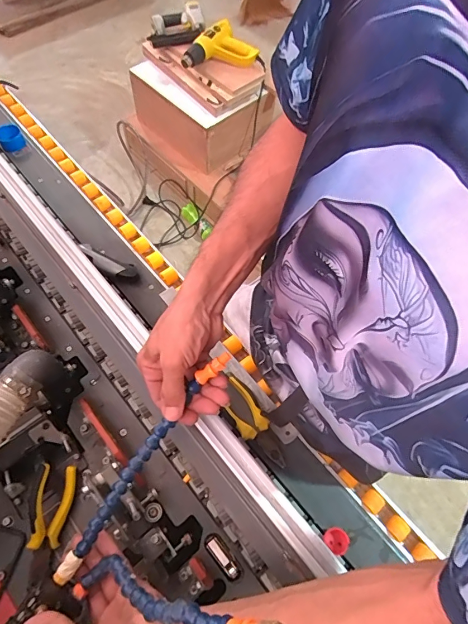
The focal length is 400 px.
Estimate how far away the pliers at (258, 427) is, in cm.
59.9
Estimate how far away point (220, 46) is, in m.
1.457
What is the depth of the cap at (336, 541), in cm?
53.7
